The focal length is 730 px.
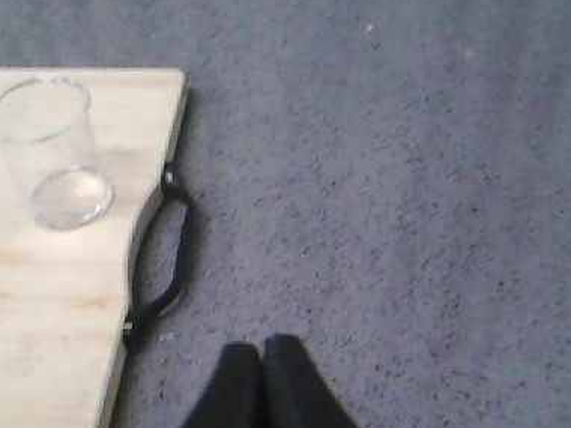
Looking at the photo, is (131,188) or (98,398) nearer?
(98,398)

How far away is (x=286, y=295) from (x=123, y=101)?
16.8 cm

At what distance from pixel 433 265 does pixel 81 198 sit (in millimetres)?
181

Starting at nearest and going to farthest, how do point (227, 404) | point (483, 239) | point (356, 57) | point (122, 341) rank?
point (227, 404), point (122, 341), point (483, 239), point (356, 57)

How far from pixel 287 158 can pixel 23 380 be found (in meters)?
0.192

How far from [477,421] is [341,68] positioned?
10.19 inches

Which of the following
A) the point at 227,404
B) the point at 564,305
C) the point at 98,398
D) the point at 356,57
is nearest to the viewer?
the point at 227,404

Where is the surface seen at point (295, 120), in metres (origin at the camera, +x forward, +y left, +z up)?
(0.451, -0.006, 0.057)

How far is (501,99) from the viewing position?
1.508ft

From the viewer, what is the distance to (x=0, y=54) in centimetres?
51.2

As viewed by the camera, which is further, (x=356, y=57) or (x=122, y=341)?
(x=356, y=57)

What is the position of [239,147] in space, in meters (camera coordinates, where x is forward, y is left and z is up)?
(0.435, 0.027, 0.039)

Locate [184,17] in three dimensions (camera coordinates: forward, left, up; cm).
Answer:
(54.1, 7.5, 14.6)

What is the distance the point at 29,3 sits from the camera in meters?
0.559

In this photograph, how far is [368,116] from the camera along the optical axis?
1.481ft

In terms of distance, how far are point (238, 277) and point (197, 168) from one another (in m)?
0.086

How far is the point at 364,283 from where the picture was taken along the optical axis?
0.361 metres

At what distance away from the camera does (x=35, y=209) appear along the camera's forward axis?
1.211ft

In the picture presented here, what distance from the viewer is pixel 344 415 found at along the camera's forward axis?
3.62 inches

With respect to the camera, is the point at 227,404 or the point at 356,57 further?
the point at 356,57

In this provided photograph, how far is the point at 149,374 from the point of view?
32.7cm

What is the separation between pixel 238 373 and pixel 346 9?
474 millimetres

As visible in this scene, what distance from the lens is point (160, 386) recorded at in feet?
1.059
